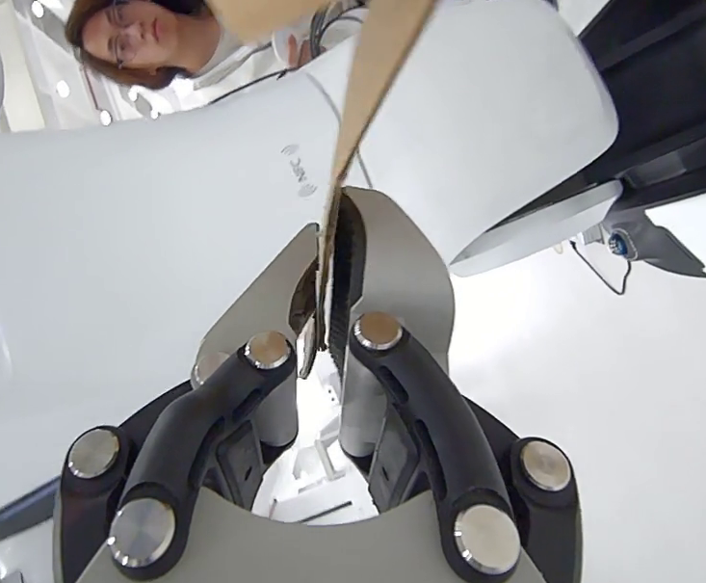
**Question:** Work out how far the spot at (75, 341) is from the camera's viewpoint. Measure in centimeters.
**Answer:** Estimated at 28.2 cm.

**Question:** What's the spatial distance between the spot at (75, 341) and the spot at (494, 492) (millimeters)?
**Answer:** About 286 mm.

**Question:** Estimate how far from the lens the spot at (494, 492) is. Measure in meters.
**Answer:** Depth: 0.068 m.

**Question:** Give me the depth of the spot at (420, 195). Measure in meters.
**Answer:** Roughly 0.317 m.

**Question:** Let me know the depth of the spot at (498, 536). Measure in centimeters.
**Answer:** Close to 6.1 cm.

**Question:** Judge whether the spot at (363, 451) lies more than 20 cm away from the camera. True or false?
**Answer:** false

